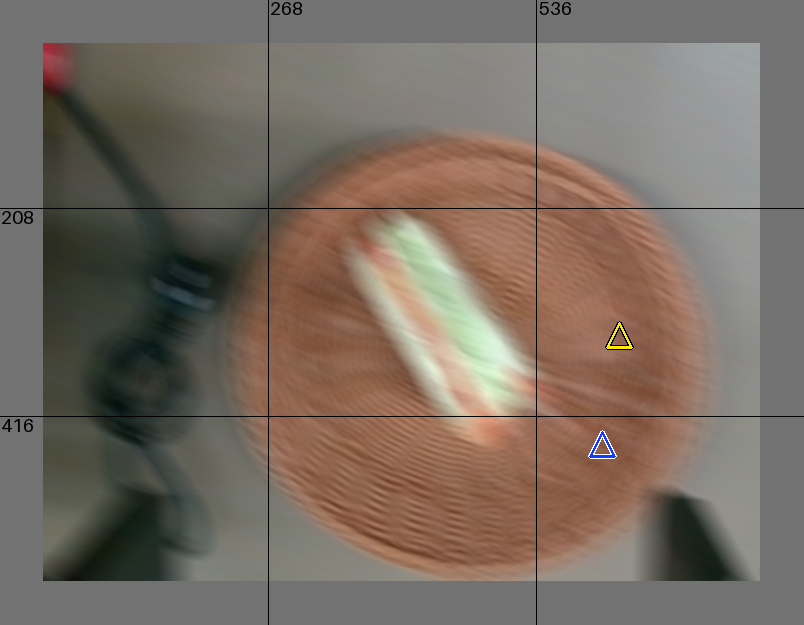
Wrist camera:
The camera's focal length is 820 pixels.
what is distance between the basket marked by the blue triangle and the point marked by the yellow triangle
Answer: 79mm.
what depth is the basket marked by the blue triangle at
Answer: 561mm.
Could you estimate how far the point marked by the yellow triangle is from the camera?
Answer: 540mm.
